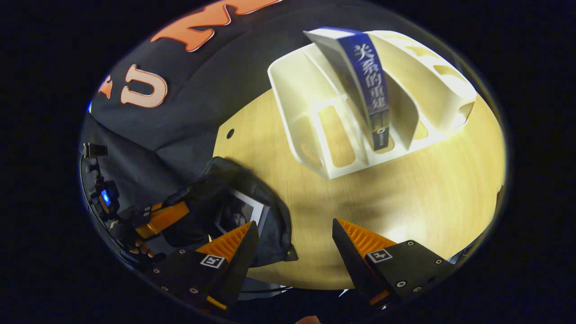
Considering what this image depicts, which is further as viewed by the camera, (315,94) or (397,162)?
(315,94)

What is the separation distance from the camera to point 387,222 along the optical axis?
0.608 feet

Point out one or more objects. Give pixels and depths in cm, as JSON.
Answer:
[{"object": "schoolbag", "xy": [274, 216], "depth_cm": 28.6}, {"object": "blue book", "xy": [367, 85], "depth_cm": 10.2}, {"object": "white bookshelf", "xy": [310, 116], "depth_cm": 33.7}]

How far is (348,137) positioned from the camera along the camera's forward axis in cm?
28.1

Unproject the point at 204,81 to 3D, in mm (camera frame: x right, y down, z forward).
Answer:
(-332, -375, 402)

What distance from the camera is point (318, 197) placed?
0.927 feet

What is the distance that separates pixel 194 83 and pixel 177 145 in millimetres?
568

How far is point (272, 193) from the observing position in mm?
338

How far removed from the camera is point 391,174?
205mm

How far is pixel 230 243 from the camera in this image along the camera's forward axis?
97 millimetres

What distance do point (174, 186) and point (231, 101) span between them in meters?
0.652

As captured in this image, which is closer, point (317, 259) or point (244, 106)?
point (317, 259)

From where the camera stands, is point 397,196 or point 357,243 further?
point 397,196

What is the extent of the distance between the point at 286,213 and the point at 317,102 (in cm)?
30.7

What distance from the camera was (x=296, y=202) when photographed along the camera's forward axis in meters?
0.309

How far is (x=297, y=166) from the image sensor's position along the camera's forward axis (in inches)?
13.24

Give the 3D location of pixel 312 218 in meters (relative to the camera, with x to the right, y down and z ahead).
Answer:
(0.047, 0.121, 0.276)

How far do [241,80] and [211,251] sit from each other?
0.599 m
